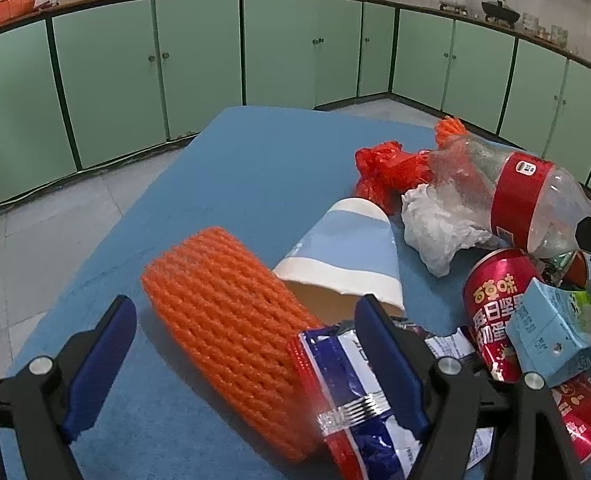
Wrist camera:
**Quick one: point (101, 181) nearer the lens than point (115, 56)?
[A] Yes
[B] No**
B

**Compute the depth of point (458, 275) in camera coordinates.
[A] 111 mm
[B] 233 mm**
B

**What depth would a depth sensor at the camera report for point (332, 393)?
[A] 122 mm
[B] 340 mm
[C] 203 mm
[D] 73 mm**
A

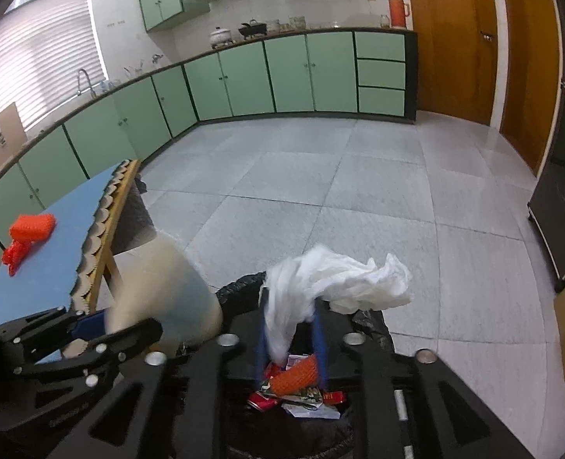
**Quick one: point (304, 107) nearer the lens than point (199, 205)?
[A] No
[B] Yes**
A

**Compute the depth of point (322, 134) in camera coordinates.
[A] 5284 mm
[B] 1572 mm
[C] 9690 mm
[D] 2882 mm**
B

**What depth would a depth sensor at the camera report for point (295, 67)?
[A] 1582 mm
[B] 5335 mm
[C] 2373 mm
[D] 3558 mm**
A

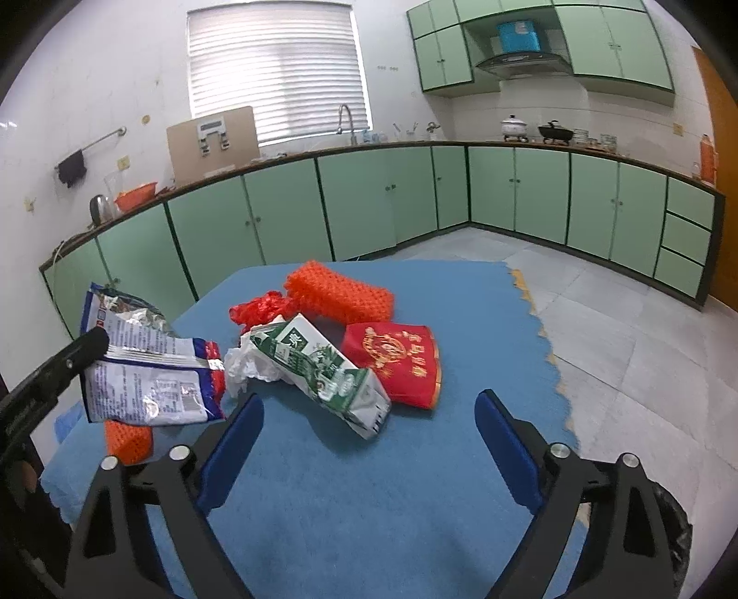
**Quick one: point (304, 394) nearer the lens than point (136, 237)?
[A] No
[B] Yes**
B

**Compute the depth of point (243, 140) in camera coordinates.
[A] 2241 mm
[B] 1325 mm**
B

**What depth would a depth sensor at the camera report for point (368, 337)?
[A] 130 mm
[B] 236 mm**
B

